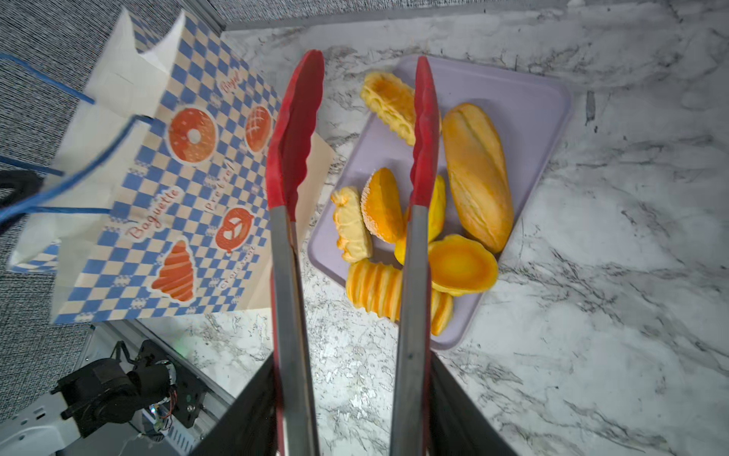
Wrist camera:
(1) How far apart are point column 190, row 277 and point column 175, row 118 in real space, point to point?
Options: 750 millimetres | 1639 millimetres | 343 millimetres | 157 millimetres
Solution: 157 millimetres
(2) What is the Euclidean distance between point column 371, row 347 and point column 434, row 260?
Options: 163 millimetres | 75 millimetres
Solution: 163 millimetres
(3) Which is closer: point column 175, row 118, point column 434, row 260?
Options: point column 175, row 118 | point column 434, row 260
Solution: point column 175, row 118
(4) Determine whether point column 190, row 277 is positioned at a distance of less than 600 millimetres from the camera.
Options: No | Yes
Solution: Yes
(5) How much farther off is point column 371, row 347 than point column 504, row 313?
Options: 29 millimetres | 165 millimetres | 51 millimetres | 92 millimetres
Solution: 51 millimetres
(6) Range to point column 234, row 425?
Options: 41 millimetres | 28 millimetres | 62 millimetres
Solution: 62 millimetres
(7) Let me know whether point column 162, row 331 is farther from the camera than 1300 millimetres.
Options: No | Yes
Solution: No
